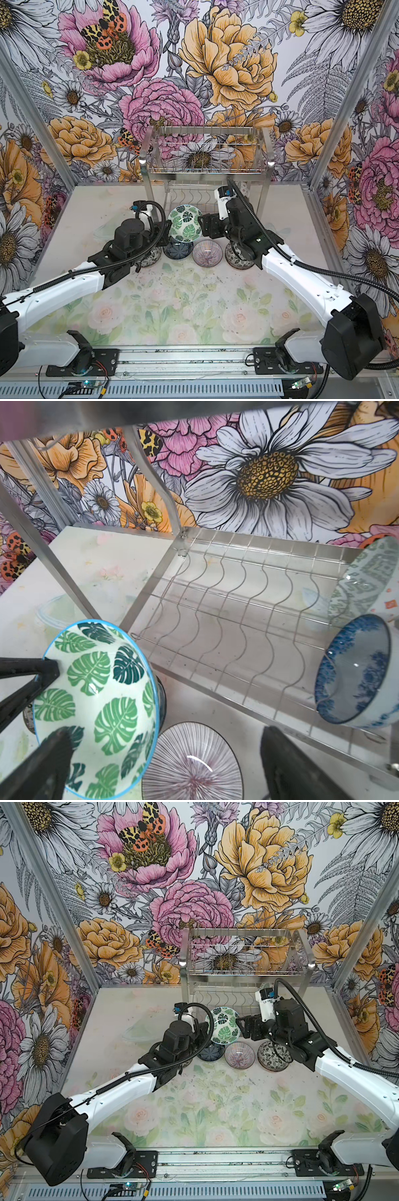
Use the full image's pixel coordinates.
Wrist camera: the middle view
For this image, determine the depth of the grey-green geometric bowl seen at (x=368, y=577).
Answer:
36.5 centimetres
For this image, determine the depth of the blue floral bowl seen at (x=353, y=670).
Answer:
30.8 centimetres
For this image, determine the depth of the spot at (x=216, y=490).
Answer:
49.0 centimetres
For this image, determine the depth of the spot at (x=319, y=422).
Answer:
36.5 centimetres
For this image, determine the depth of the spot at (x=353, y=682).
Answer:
30.3 centimetres
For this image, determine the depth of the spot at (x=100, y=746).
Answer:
18.0 centimetres
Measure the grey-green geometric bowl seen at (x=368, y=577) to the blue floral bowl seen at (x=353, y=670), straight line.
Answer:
13.5 centimetres
